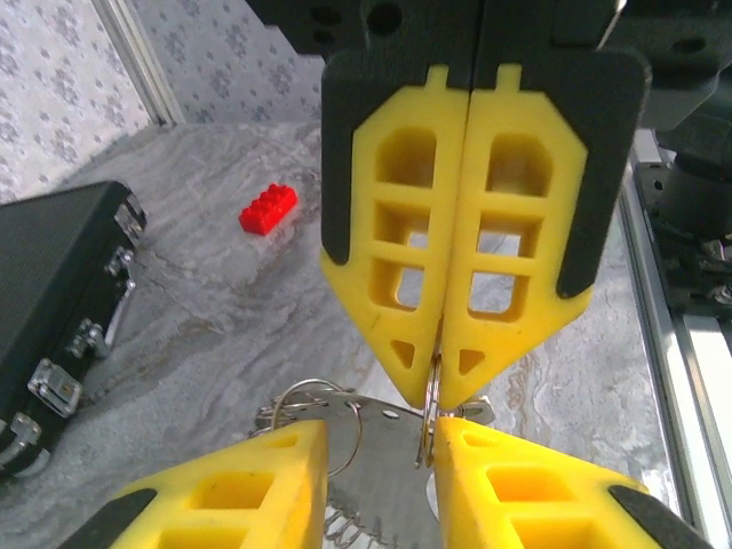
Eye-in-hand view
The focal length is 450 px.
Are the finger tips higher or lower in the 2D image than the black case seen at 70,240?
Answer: lower
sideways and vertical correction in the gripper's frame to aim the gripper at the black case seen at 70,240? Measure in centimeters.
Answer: 27.0 centimeters left, 6.9 centimeters down
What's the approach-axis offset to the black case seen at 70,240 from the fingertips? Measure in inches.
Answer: 11.6 inches
